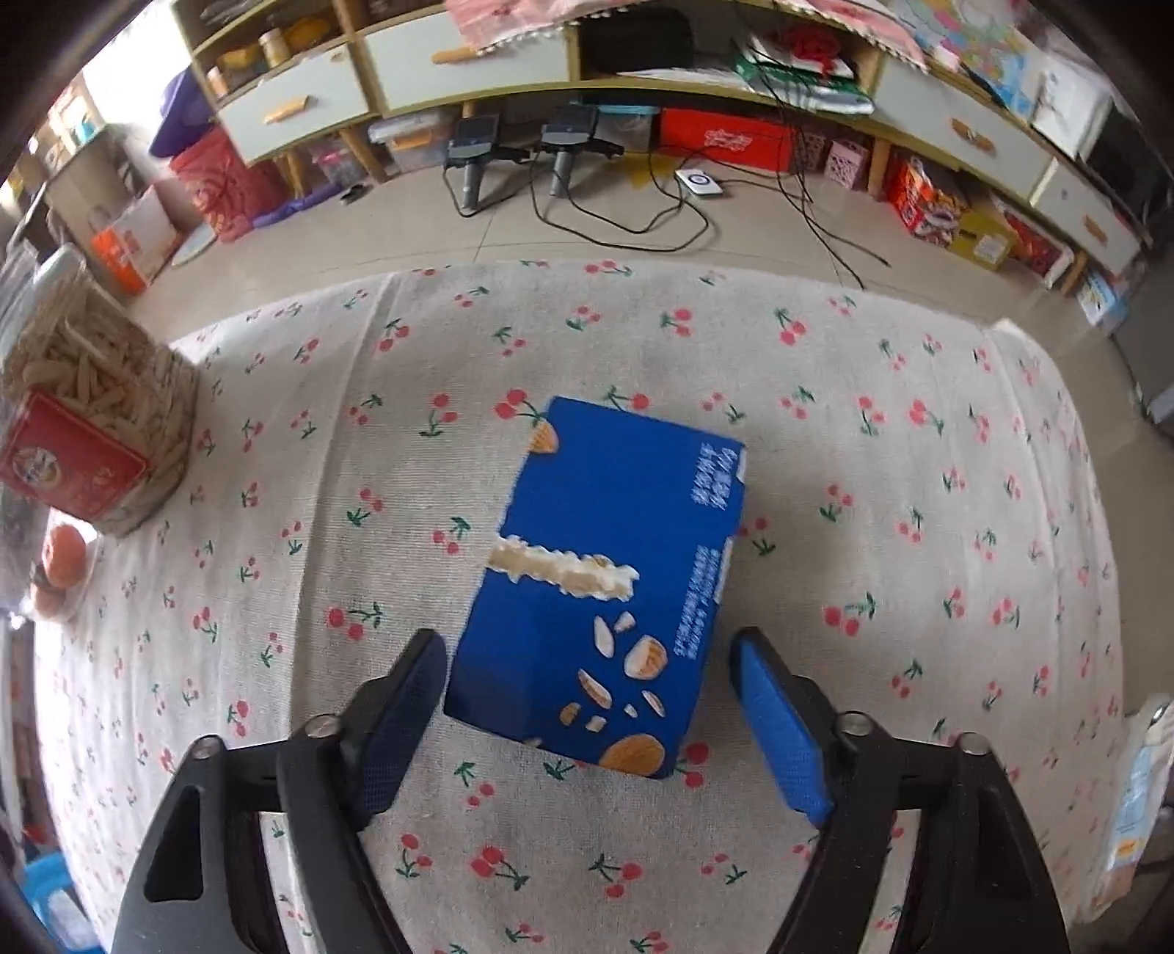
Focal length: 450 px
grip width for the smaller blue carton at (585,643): 5.5cm.
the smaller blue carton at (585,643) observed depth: 10.0cm.
